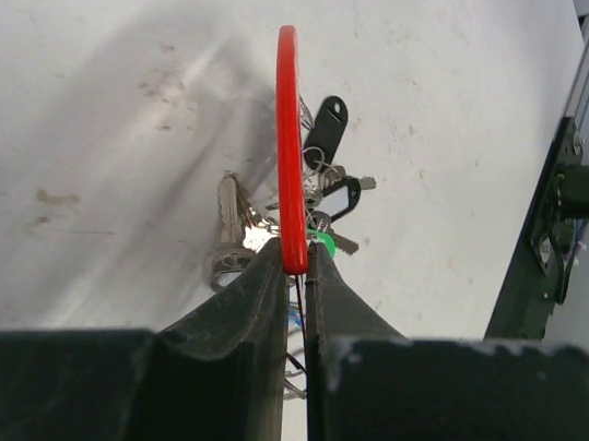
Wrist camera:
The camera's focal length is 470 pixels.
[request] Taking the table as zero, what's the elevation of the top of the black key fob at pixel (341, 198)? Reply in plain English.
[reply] Its top is 2.6 centimeters up.
